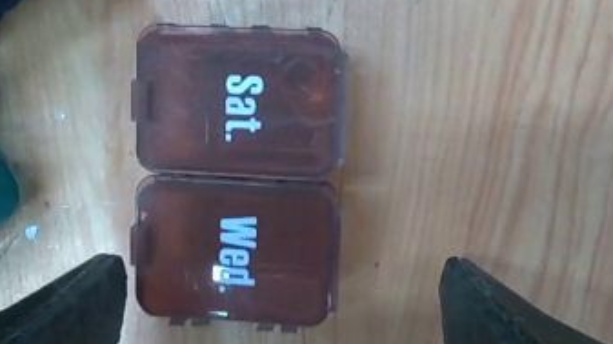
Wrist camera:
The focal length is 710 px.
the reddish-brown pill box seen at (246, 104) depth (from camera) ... 13.0 cm.
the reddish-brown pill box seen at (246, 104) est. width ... 2.7 cm.
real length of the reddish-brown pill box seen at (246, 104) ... 3.9 cm.
